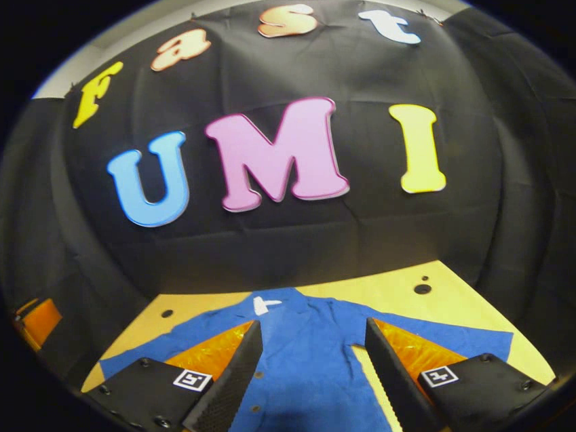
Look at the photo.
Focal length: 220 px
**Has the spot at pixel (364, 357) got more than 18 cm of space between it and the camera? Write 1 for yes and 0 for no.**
1

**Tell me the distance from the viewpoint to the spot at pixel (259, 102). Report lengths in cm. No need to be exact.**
52

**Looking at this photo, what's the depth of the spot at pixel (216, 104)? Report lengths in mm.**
520

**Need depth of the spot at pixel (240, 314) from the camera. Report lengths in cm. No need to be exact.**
55

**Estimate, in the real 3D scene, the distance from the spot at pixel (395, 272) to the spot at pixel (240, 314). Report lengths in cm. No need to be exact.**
52

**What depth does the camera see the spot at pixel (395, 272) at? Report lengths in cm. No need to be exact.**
64

